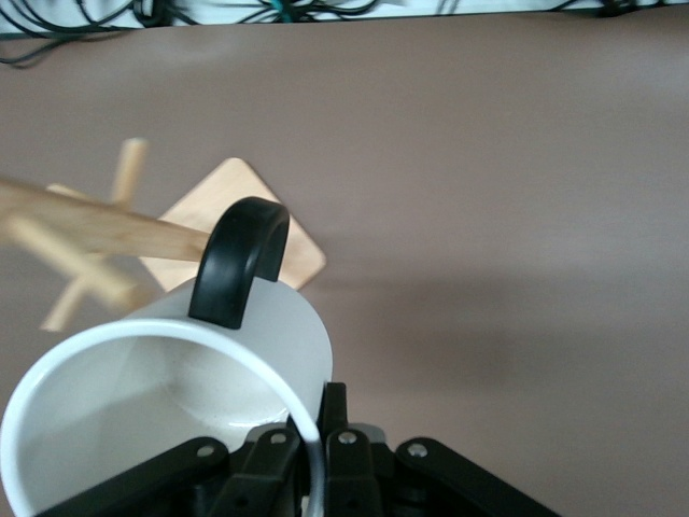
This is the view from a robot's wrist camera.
In this photo, does the point at 309,125 lie less than 20 cm from the point the shot was taken from? No
Estimate the distance between the camera and the point at 120,97. 48.8 cm
I'm checking: the point at 650,130 further than 30 cm from the camera? Yes
